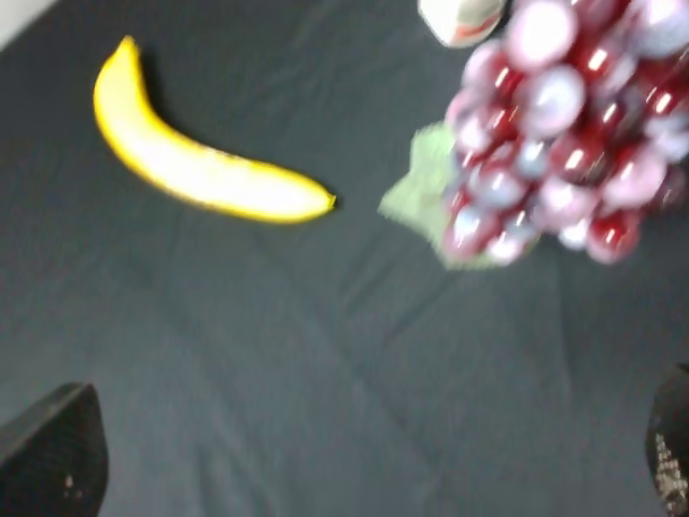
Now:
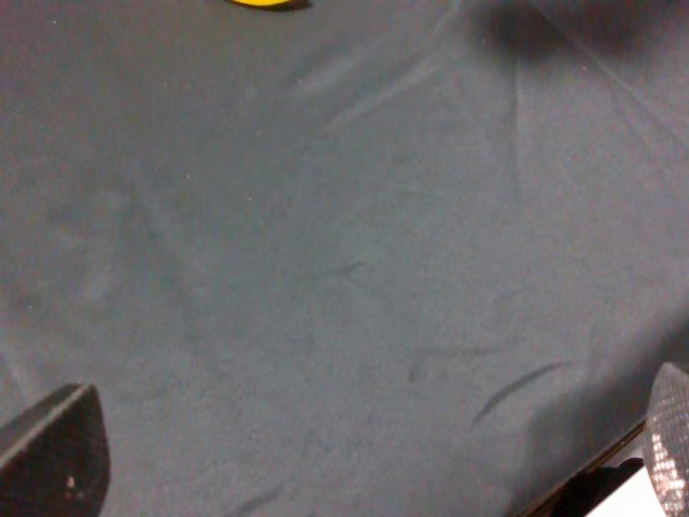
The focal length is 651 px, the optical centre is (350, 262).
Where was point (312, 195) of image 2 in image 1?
[377, 421]
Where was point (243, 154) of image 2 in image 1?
[309, 387]
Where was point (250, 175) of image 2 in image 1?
[318, 408]
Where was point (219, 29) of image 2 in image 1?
[260, 246]
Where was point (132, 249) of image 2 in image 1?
[234, 500]
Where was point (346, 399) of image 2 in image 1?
out of view
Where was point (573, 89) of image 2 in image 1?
[613, 261]
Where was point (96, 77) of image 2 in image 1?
[161, 323]
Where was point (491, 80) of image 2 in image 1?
[530, 263]
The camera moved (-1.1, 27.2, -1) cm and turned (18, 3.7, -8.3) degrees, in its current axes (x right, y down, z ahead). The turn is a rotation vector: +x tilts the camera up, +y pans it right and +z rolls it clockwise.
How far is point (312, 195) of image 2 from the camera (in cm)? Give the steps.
In image 1: (377, 421)
Lens distortion: small
Without the rotation = (377, 421) rotated by (-18, -3.7, 8.3) degrees = (293, 663)
Shift in y = 663 - 195 = 468 px
Pixels from centre = 663 - 262 = 401 px
Depth = (focal length * move down - pixels from centre * move ahead) / shift = (651 * 27.2 - 401 * (-1)) / 468 = (17707.2 - (-401)) / 468 = 18108.2 / 468 = 38.7 cm
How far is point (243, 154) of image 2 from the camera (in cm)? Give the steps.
In image 1: (309, 387)
Lens distortion: small
Without the rotation = (309, 387) rotated by (-18, -3.7, 8.3) degrees = (223, 610)
Shift in y = 610 - 154 = 456 px
Pixels from centre = 610 - 262 = 348 px
Depth = (focal length * move down - pixels from centre * move ahead) / shift = (651 * 27.2 - 348 * (-1)) / 456 = (17707.2 - (-348)) / 456 = 18055.2 / 456 = 39.6 cm
